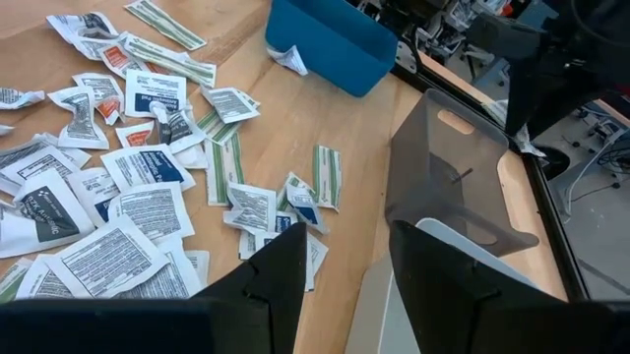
Question: For a grab at the centre of this view, which way should the robot correct to get the white printed packet at 51,224, left or right?
Answer: Left.

Question: If the robot shifts sideways to the camera's right, does it go away from or toward the white printed packet at 51,224?
Answer: Away from.

